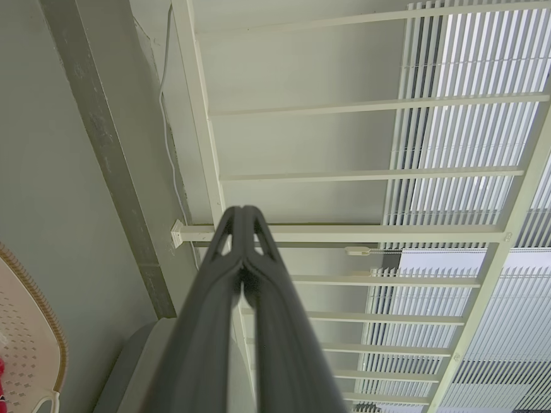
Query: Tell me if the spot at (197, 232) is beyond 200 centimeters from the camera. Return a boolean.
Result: False
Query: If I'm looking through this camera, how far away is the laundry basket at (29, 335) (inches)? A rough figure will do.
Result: 15 inches.
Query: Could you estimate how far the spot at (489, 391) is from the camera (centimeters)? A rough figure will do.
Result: 153 centimeters.
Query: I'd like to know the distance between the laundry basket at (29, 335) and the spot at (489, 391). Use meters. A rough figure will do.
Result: 1.87 meters.
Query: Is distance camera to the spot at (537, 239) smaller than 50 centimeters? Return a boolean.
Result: False
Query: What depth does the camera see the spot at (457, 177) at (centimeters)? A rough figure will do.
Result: 92 centimeters.
